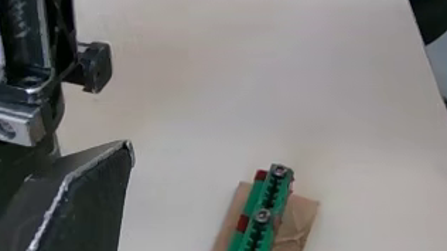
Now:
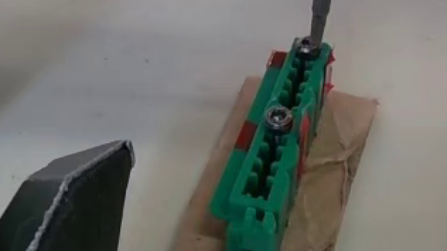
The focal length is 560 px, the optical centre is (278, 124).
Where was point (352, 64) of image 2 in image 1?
[307, 177]
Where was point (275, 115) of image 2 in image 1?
[260, 213]
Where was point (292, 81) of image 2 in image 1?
[269, 191]
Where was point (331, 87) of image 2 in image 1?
[291, 192]
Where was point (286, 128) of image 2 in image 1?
[266, 221]
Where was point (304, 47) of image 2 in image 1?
[277, 171]
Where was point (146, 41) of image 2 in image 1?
[172, 152]
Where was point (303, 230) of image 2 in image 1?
out of view
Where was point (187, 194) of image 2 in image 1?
out of view
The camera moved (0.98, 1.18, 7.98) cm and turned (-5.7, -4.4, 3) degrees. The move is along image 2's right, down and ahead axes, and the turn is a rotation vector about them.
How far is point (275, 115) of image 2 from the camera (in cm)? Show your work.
In image 1: (260, 213)
Lens distortion: small
Without the rotation = (260, 213) rotated by (5.7, 4.4, -3) degrees = (306, 156)
Parallax in y = 156 - 115 = 41 px
Pixels from centre = 156 - 124 = 32 px
Depth = (focal length * move down - pixels from centre * move ahead) / parallax = (560 * 1.18 - 32 * 7.98) / 41 = (660.8 - 255.36) / 41 = 405.44 / 41 = 9.9 cm
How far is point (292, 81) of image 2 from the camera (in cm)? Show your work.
In image 1: (269, 191)
Lens distortion: small
Without the rotation = (269, 191) rotated by (5.7, 4.4, -3) degrees = (314, 134)
Parallax in y = 134 - 81 = 53 px
Pixels from centre = 134 - 124 = 10 px
Depth = (focal length * move down - pixels from centre * move ahead) / parallax = (560 * 1.18 - 10 * 7.98) / 53 = (660.8 - 79.8) / 53 = 581 / 53 = 11.0 cm
